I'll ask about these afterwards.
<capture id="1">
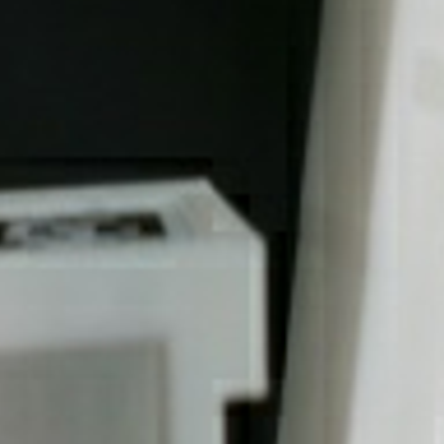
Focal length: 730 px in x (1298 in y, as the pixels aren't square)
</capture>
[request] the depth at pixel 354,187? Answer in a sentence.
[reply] From the viewpoint of this photo, pixel 354,187 is 12.7 cm away.
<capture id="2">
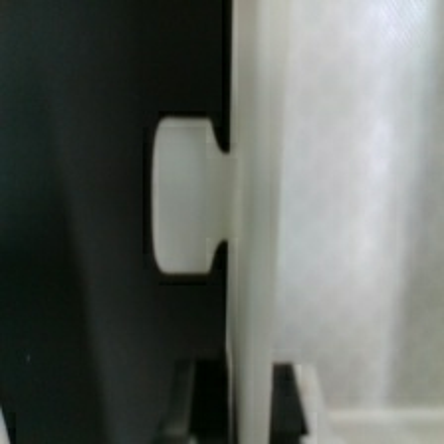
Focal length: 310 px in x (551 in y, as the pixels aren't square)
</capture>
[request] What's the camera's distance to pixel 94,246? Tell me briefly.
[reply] The distance from the camera to pixel 94,246 is 9.5 cm.
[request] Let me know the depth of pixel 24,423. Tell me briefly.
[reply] Pixel 24,423 appears at a camera distance of 10.4 cm.
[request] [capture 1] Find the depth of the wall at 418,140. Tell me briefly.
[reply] The wall at 418,140 is at a depth of 12.1 cm.
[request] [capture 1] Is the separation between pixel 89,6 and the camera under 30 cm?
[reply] yes
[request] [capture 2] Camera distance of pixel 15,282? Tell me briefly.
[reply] The depth of pixel 15,282 is 9.5 cm.
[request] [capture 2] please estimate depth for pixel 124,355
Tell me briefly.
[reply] The scene depth at pixel 124,355 is 10.2 cm.
